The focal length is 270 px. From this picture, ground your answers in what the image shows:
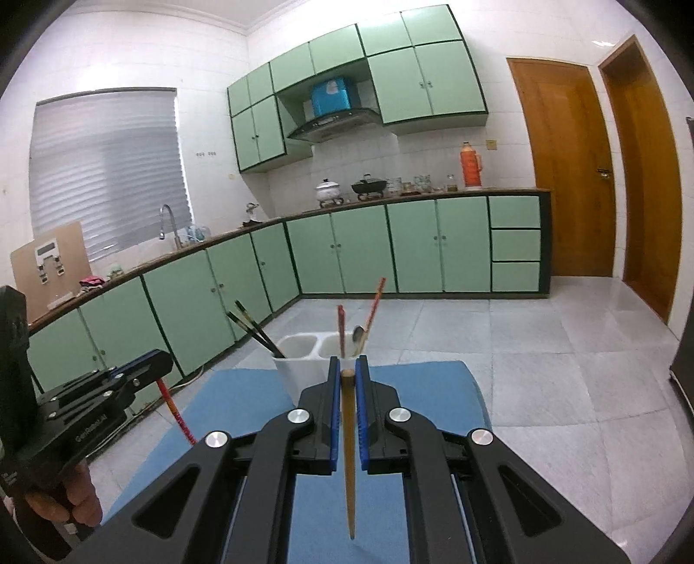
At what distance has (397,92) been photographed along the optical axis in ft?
4.89

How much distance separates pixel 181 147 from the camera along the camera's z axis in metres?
1.72

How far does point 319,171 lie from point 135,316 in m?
2.12

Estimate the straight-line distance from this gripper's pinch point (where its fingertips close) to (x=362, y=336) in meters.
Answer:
0.28

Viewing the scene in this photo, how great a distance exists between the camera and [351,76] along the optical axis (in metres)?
1.75

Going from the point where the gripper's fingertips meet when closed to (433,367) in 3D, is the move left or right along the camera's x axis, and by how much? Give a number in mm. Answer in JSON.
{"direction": "right", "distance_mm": 166}

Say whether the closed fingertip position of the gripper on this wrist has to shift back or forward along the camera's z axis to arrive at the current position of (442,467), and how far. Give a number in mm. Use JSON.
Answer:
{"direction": "back", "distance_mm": 78}

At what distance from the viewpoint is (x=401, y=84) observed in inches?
57.24

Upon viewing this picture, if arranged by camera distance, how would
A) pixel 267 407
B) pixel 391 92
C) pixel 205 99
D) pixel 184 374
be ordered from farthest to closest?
pixel 205 99 → pixel 391 92 → pixel 184 374 → pixel 267 407

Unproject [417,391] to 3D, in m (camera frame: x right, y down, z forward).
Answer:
(0.123, 0.167, 0.431)

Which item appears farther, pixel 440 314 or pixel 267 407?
pixel 440 314

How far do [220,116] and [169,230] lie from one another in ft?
4.36

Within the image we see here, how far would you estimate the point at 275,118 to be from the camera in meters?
1.96

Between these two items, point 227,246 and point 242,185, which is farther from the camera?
point 242,185

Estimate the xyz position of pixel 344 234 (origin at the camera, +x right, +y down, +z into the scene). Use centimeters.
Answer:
(-2.1, -47.3, 205.4)

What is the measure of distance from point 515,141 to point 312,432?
2.48 meters

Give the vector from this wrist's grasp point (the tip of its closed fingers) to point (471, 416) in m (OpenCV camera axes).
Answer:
(0.190, 0.149, 0.218)

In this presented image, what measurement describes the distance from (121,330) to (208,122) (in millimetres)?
2056

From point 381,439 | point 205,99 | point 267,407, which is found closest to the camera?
point 381,439

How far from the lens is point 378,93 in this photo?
5.081 ft

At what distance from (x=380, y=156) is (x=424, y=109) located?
29.23 inches

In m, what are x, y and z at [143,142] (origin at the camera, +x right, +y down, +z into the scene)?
(-1.622, -1.222, 1.387)

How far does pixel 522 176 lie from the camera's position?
1715 millimetres

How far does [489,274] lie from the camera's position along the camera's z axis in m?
1.68

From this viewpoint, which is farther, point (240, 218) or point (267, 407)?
point (240, 218)

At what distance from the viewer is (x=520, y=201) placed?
138.9 cm

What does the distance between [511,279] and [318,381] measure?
172.7 cm
